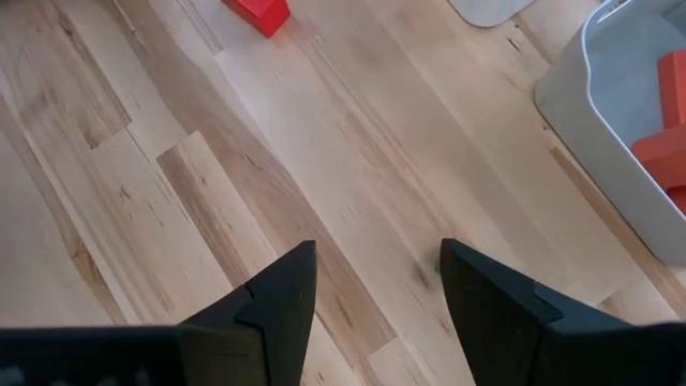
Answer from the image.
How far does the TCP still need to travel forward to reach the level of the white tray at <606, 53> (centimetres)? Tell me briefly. About 20.1 cm along the axis.
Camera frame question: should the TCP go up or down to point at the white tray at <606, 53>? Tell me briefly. Up, in the image.
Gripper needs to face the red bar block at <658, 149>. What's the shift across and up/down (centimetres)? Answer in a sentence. Jog 20.0 cm right and 0.2 cm up.
